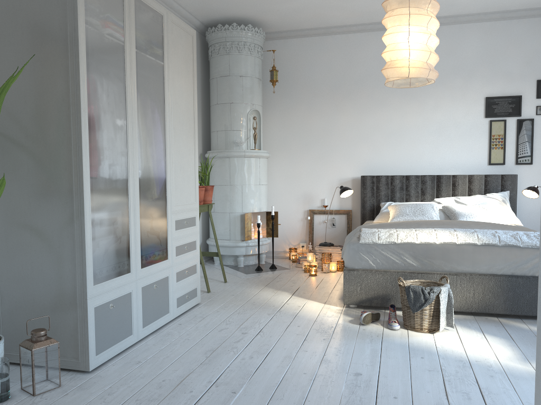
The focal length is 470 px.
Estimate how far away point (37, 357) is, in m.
2.204
